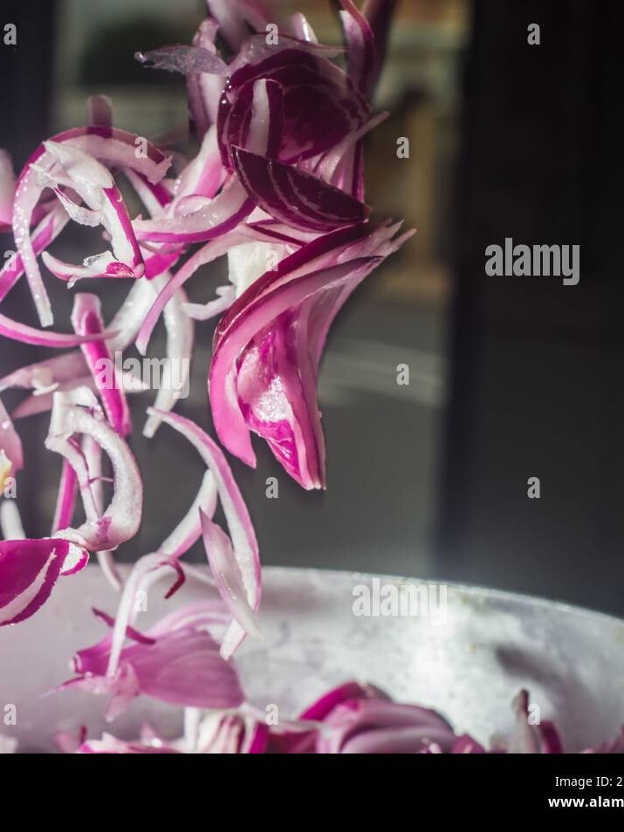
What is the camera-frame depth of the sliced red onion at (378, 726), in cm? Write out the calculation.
Edge pixels: (320, 726), (451, 726)
True size across the view ≈ 7.4 cm
Apparent size = 451 - 320 = 131 px
Focal length ≈ 1230 px
Distance from the camera = focal length × true size / apparent size = 1230 × 7.4 / 131 = 69.5 cm
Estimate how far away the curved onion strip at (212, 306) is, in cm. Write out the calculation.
Edge pixels: (183, 310), (235, 289)
True size across the view ≈ 2.9 cm
Apparent size = √((235 - 183)² + (310 - 289)²) = 56 px
Distance from the camera = focal length × true size / apparent size = 1230 × 2.9 / 56 = 63.7 cm
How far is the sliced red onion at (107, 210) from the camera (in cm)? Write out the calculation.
Edge pixels: (51, 138), (50, 324)
True size across the view ≈ 8.8 cm
Apparent size = √((51 - 50)² + (324 - 138)²) = 186 px
Distance from the camera = focal length × true size / apparent size = 1230 × 8.8 / 186 = 58.2 cm
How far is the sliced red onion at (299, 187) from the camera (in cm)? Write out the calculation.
Edge pixels: (232, 154), (368, 219)
True size across the view ≈ 6.5 cm
Apparent size = √((368 - 232)² + (219 - 154)²) = 151 px
Distance from the camera = focal length × true size / apparent size = 1230 × 6.5 / 151 = 52.9 cm
